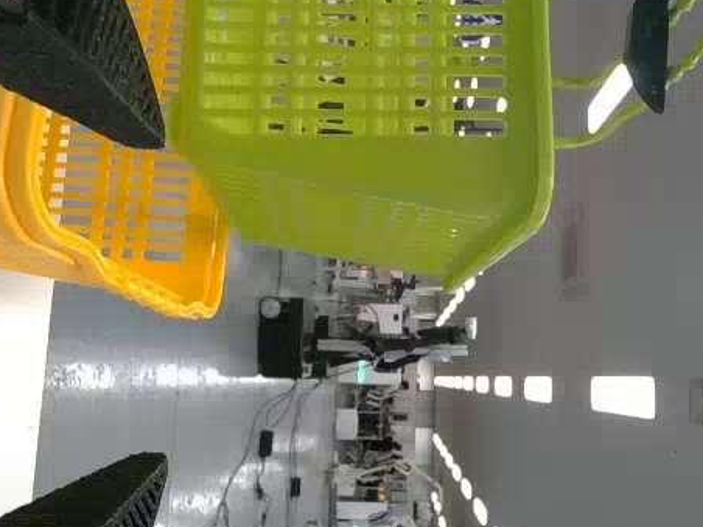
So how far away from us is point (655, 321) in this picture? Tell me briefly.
3.86 m or so.

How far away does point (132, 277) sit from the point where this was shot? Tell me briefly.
Close to 0.34 m.

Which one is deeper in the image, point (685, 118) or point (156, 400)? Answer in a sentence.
Point (685, 118) is deeper.

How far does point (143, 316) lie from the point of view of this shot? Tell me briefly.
2.59 m or so.

